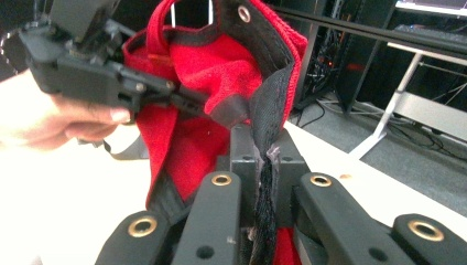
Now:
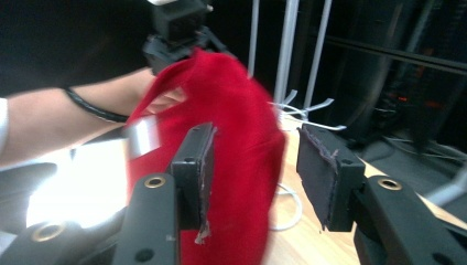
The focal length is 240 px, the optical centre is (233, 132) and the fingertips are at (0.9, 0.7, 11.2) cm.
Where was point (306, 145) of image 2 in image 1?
[248, 218]
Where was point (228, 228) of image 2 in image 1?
out of view
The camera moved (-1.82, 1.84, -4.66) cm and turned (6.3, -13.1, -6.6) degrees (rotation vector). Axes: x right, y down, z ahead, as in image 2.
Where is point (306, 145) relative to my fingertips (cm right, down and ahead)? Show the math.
Match in image 1: (248, 218)
Lens distortion: small
Without the rotation = (248, 218) rotated by (-6.3, 13.1, 6.6) degrees = (294, 258)
Parallax in y = 258 - 145 = 113 px
Pixels from centre = 258 - 132 = 126 px
Depth = (focal length · move down - pixels from centre · move ahead) / parallax = (240 · 1.84 - 126 · (-4.66)) / 113 = (441.6 - (-587.16)) / 113 = 1028.76 / 113 = 9.1 cm
Right of the camera = (x - centre x) · depth / focal length = (306 - 233) · 9.1 / 240 = 2.8 cm
Down from the camera = (y - centre y) · depth / focal length = (145 - 132) · 9.1 / 240 = 0.5 cm
Offset = (right, down, depth) - fingertips = (2.8, 0.5, 9.1) - (0.9, 0.7, 11.2) = (1.9, -0.2, -2.1) cm
Is that point where the fingertips would close? yes
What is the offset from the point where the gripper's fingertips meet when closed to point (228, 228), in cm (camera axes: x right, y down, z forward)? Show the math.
Match in image 1: out of view, so can't triangulate
Depth ≈ 15.3 cm
Right of the camera = (x - centre x) · depth / focal length = (228 - 233) · 15.3 / 240 = -0.3 cm
Down from the camera = (y - centre y) · depth / focal length = (228 - 132) · 15.3 / 240 = 6.1 cm
Offset = (right, down, depth) - fingertips = (-0.3, 6.1, 15.3) - (0.9, 0.7, 11.2) = (-1.2, 5.4, 4.1) cm
Is that point where the fingertips would close? no
